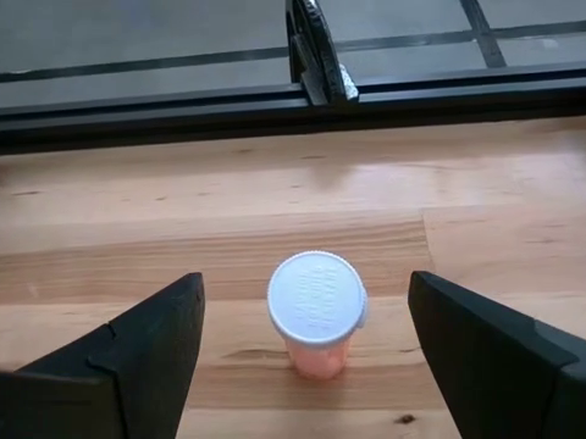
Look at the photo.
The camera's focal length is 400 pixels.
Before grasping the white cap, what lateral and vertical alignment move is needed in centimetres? right 0.1, down 0.1
